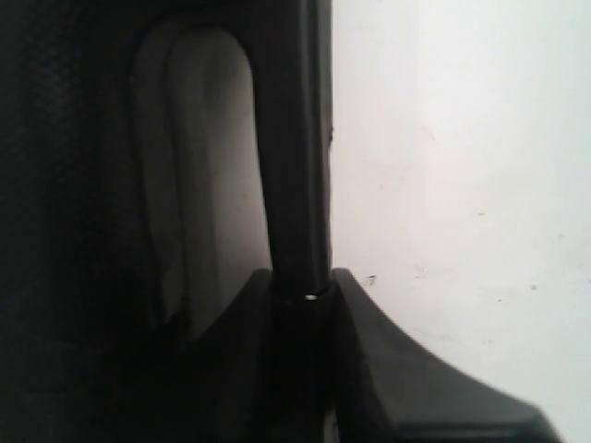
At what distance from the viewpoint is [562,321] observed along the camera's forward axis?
0.190 m

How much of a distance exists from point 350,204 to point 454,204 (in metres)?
0.041

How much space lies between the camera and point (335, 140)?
0.572ft

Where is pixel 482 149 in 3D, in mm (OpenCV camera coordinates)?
(71, -20, 173)

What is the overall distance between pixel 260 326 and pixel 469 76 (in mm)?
126

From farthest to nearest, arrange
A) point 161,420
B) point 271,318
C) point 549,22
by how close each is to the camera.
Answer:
point 549,22
point 271,318
point 161,420

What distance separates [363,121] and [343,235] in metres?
0.046

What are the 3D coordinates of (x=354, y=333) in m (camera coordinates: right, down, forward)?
(0.011, 0.024, 0.085)

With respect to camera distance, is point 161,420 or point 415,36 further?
point 415,36

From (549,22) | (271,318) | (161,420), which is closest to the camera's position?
(161,420)

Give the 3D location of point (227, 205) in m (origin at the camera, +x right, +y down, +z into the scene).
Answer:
(-0.026, 0.001, 0.175)

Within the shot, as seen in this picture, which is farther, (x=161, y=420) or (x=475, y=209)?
(x=475, y=209)

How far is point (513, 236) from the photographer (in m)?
0.181

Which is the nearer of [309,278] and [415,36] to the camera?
[309,278]

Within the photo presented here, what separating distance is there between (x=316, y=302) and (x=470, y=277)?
0.368 feet

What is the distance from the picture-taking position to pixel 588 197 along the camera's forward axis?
17.6 cm

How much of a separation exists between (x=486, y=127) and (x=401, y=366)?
0.415ft

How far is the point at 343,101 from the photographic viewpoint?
171mm

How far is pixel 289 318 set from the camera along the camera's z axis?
8.9 cm

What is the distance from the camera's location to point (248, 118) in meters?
0.170

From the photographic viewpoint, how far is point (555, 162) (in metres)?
0.173

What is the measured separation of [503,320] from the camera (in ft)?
0.624

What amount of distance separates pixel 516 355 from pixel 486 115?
102 millimetres
